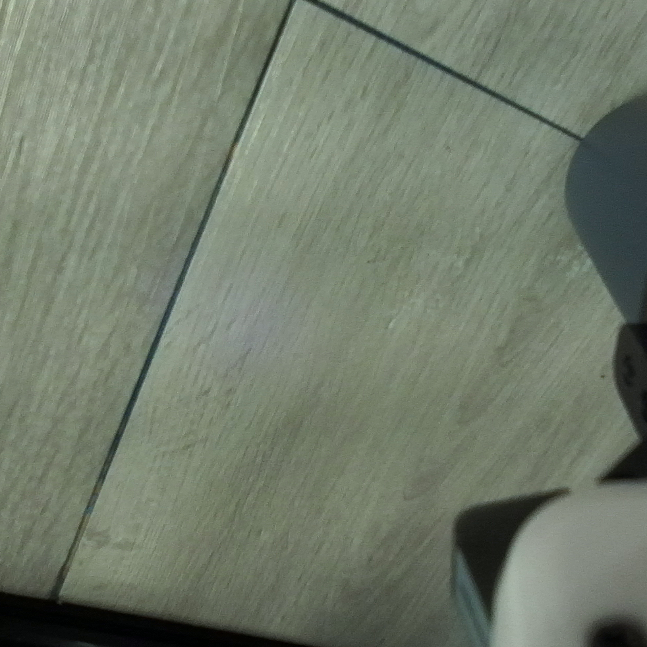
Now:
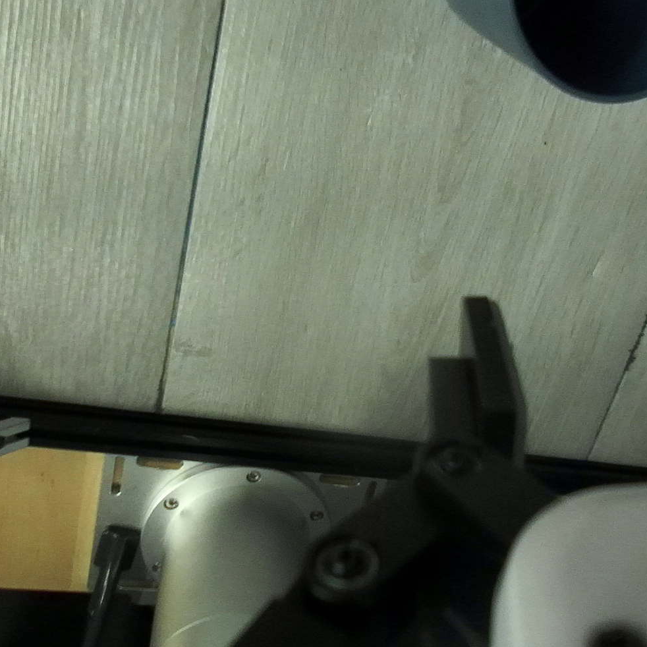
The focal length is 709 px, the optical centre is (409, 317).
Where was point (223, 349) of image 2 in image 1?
[149, 544]
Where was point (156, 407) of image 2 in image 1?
[51, 594]
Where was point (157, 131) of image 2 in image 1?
[107, 298]
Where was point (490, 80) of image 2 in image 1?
[555, 300]
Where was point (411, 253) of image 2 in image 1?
[408, 470]
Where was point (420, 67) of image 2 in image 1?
[471, 273]
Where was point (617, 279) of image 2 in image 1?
hidden
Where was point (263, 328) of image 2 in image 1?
[205, 528]
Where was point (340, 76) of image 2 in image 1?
[366, 269]
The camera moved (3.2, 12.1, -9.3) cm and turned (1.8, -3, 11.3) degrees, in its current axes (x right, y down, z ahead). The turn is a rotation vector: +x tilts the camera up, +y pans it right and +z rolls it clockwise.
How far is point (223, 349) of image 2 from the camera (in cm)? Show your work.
Match in image 1: (149, 544)
Lens distortion: small
Without the rotation = (149, 544) rotated by (-1.8, 3, -11.3) degrees = (238, 608)
Parallax in y = 608 - 349 = 259 px
Pixels from centre = 608 - 317 = 291 px
Depth = (focal length × move down - pixels from centre × move ahead) / parallax = (709 × 12.1 - 291 × (-9.3)) / 259 = (8578.9 - (-2706.3)) / 259 = 11285.2 / 259 = 43.6 cm
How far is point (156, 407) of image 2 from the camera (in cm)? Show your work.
Match in image 1: (51, 594)
Lens distortion: small
Without the rotation = (51, 594) rotated by (-1.8, 3, -11.3) degrees = (154, 674)
Parallax in y = 674 - 407 = 267 px
Pixels from centre = 674 - 317 = 357 px
Depth = (focal length × move down - pixels from centre × move ahead) / parallax = (709 × 12.1 - 357 × (-9.3)) / 267 = (8578.9 - (-3320.1)) / 267 = 11899 / 267 = 44.6 cm
